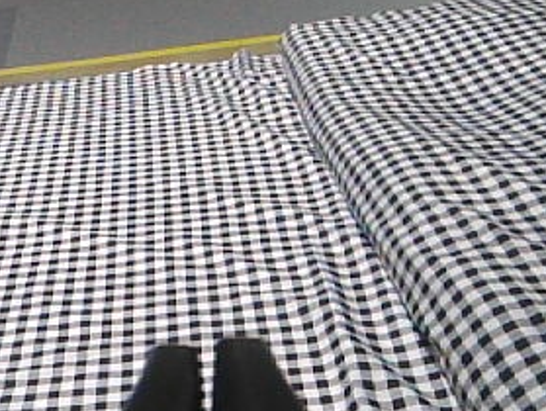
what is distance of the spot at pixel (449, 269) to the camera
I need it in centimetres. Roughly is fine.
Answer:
about 83 cm
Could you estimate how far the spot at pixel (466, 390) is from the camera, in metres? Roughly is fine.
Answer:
about 0.74 m
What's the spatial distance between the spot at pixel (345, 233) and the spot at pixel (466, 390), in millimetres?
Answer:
about 295 mm
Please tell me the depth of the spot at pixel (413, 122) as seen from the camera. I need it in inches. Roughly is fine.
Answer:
about 43 in
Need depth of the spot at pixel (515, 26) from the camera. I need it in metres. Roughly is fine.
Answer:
about 1.28 m
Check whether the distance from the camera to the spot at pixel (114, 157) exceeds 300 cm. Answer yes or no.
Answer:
no
